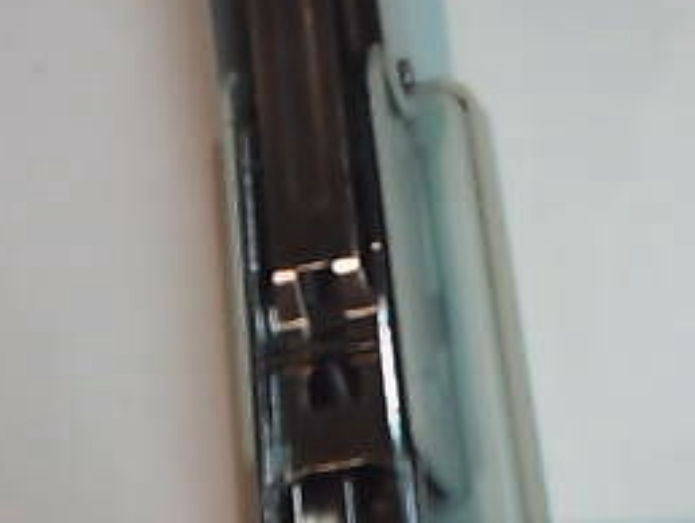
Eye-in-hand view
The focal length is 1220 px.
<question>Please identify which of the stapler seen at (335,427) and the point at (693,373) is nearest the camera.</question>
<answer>The stapler seen at (335,427).</answer>
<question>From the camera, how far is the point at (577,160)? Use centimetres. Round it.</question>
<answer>That's 17 cm.</answer>
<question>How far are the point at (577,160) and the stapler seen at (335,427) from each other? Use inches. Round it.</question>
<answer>It's about 2 in.</answer>
